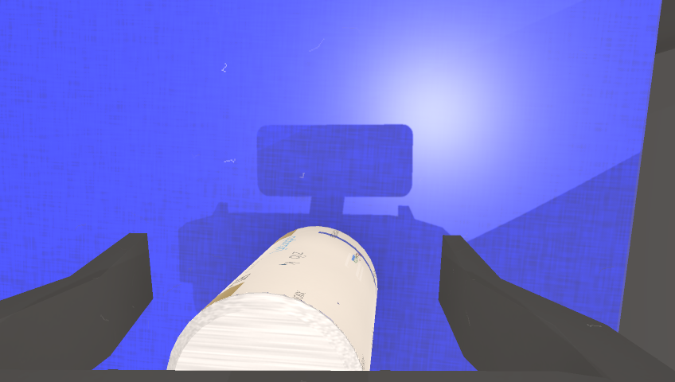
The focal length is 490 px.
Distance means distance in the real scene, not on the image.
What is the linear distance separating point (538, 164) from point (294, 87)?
5.27 inches

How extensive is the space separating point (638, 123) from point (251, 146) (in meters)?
0.200

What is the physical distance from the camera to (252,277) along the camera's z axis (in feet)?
0.577

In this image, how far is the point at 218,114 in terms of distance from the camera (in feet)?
0.887

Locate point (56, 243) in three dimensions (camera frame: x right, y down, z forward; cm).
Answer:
(-16.5, 3.1, 29.0)

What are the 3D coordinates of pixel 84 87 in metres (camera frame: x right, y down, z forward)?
(-0.142, -0.058, 0.277)

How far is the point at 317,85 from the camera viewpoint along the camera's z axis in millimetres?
263

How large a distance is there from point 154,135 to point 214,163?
0.037m

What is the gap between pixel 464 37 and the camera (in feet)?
0.825

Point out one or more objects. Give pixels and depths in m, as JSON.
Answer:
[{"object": "can", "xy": [289, 310], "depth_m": 0.151}]

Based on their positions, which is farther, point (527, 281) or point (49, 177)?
point (49, 177)

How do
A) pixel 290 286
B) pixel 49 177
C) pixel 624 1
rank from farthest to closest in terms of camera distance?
pixel 49 177 → pixel 624 1 → pixel 290 286

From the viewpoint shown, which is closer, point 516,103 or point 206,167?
point 516,103

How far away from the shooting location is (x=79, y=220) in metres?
0.287

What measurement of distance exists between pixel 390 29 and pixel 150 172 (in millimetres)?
153

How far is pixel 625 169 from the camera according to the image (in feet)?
0.822

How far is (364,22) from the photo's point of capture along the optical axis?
256 millimetres

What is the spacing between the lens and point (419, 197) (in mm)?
264
